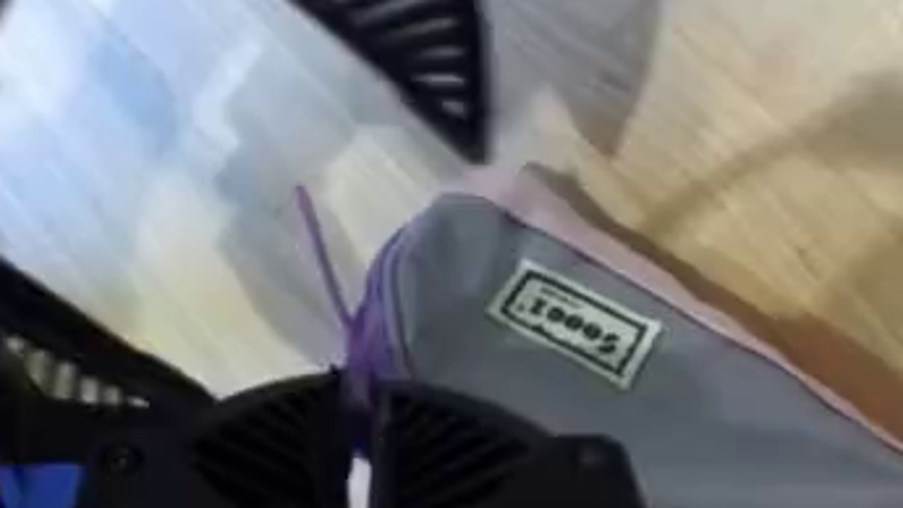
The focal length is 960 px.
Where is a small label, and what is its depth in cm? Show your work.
Location: (574, 323)
Endpoints: (507, 281), (644, 358)
Apparent size = sqrt((644 - 507)^2 + (358 - 281)^2) = 157 px
Real size ≈ 3.9 cm
Distance from the camera = focal length * real size / apparent size = 960 * 3.9 / 157 = 23.8 cm
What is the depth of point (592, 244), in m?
0.26
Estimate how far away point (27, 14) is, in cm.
40.3
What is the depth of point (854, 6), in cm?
25.9
